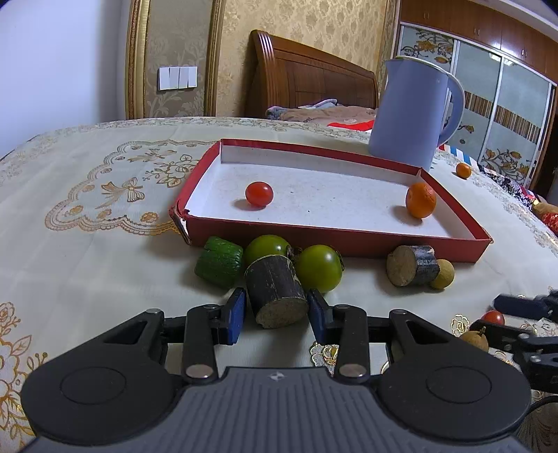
The camera's distance to the red tray comes out to 30.7 centimetres.
The real-world width of the green chunk is close to 2.8 centimetres.
The red cherry tomato at (258, 194) has a width of 2.8 centimetres.
The small tan fruit at (473, 337) has a depth from the camera of 13.2 centimetres.
Seen from the camera, the green chunk lies at a depth of 16.9 centimetres.
